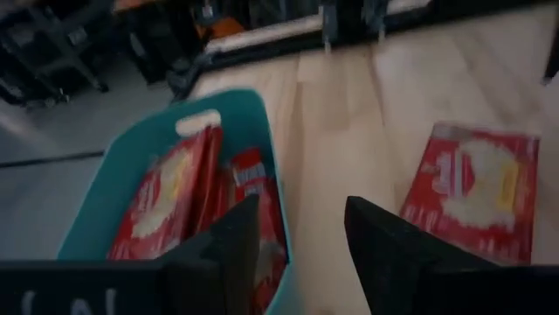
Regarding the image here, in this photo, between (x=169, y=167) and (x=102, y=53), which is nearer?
(x=169, y=167)

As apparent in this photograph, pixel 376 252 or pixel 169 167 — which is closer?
pixel 376 252

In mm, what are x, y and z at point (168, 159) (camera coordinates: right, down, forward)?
(-138, -1, 344)

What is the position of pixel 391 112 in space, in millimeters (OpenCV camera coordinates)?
(162, -71, 414)

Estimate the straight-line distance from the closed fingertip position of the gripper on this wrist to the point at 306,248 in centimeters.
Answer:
20.8

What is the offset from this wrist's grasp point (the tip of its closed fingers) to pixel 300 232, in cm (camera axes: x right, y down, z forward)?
(1.2, 6.1, 20.8)

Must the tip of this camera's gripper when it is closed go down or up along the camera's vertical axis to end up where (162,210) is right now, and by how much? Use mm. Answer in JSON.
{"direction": "down", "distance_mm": 30}

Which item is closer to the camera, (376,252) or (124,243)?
(376,252)

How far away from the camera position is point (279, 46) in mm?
641

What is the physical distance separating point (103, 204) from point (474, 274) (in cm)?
31.7

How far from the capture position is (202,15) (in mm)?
2561

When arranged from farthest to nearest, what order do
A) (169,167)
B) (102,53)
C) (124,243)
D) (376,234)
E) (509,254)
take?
(102,53) → (169,167) → (124,243) → (509,254) → (376,234)

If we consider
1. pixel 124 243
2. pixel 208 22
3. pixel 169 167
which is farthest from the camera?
pixel 208 22

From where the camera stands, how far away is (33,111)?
3.294 m

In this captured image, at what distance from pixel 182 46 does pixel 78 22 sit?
120.9 centimetres

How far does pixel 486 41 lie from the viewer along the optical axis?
0.469 m

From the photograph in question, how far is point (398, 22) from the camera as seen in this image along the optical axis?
55.7cm

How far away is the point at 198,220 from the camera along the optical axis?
0.854 feet

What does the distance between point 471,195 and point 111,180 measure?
374 millimetres

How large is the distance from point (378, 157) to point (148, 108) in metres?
2.604

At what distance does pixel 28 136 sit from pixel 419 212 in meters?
3.765

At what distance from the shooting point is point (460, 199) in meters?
0.281

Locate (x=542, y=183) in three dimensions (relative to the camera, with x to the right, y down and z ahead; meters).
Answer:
(0.264, 0.023, 0.282)

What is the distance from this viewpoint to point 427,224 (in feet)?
0.890

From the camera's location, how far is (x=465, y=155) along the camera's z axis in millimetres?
315

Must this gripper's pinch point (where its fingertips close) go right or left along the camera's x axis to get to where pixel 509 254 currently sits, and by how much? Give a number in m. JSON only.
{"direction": "right", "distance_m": 0.182}

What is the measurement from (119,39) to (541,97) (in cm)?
356.2
